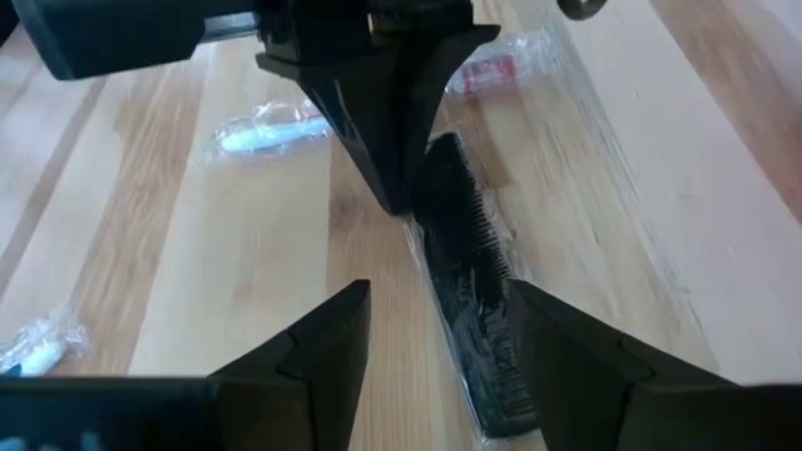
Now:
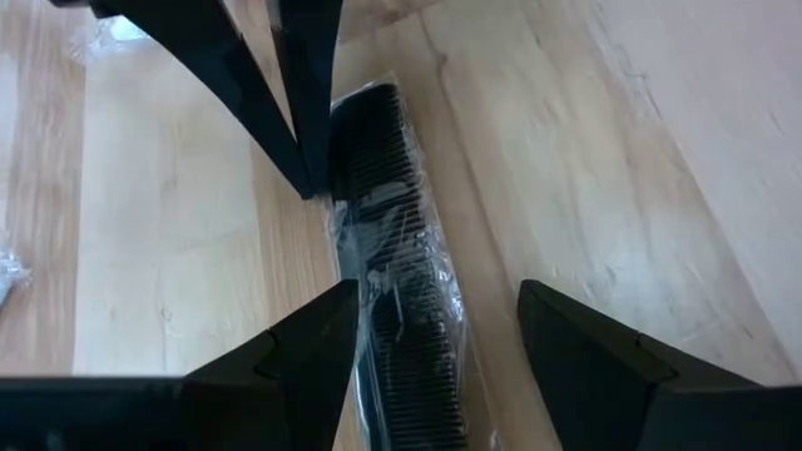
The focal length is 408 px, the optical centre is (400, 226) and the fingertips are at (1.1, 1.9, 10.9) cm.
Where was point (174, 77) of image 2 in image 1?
[266, 187]
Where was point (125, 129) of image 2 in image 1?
[213, 229]
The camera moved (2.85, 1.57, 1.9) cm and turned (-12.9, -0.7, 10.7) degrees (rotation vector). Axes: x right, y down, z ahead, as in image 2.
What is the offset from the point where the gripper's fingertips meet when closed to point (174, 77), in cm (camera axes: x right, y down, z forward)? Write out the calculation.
In image 1: (266, 187)
Lens distortion: small
With the camera's turn undone = (266, 187) rotated by (12.9, 0.7, -10.7) degrees = (252, 118)
Shift in x = 252 - 174 = 78 px
Pixels from centre = 252 - 400 = -148 px
Depth = (focal length * move right - pixels from centre * move ahead) / shift = (408 * 2.85 - (-148) * 1.9) / 78 = (1162.8 - (-281.2)) / 78 = 1444 / 78 = 18.5 cm
Right of the camera ~ -10.4 cm
Down from the camera ~ -6.9 cm
Offset = (right, down, depth) - fingertips = (-10.4, -6.9, 18.5) - (1.1, 1.9, 10.9) = (-11.5, -8.8, 7.6) cm
Between the fingers? no
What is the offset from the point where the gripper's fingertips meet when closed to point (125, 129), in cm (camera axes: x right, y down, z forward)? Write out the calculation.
In image 1: (213, 229)
Lens distortion: small
With the camera's turn undone = (213, 229) rotated by (12.9, 0.7, -10.7) degrees = (212, 172)
Shift in x = 212 - 125 = 87 px
Pixels from centre = 212 - 400 = -188 px
Depth = (focal length * move right - pixels from centre * move ahead) / shift = (408 * 2.85 - (-188) * 1.9) / 87 = (1162.8 - (-357.2)) / 87 = 1520 / 87 = 17.5 cm
Right of the camera = (x - centre x) * depth / focal length = (125 - 400) * 17.5 / 408 = -11.8 cm
Down from the camera = (y - centre y) * depth / focal length = (129 - 226) * 17.5 / 408 = -4.2 cm
Offset = (right, down, depth) - fingertips = (-11.8, -4.2, 17.5) - (1.1, 1.9, 10.9) = (-12.9, -6.1, 6.6) cm
Between the fingers? no
